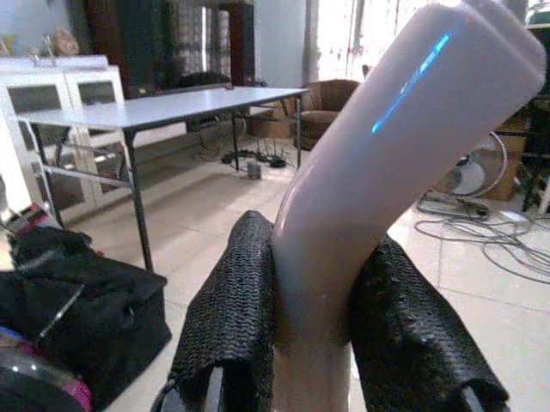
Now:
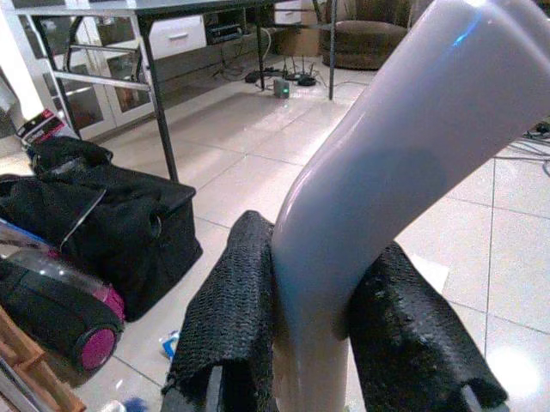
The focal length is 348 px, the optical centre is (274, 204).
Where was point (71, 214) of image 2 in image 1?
[50, 309]
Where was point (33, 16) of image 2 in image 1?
[31, 124]
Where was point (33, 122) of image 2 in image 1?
[19, 214]
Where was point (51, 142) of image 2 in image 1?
[34, 232]
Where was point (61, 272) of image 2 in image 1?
[33, 367]
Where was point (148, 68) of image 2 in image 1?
[130, 169]
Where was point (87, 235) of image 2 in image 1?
[63, 328]
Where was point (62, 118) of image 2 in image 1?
[47, 209]
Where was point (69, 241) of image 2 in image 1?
[45, 337]
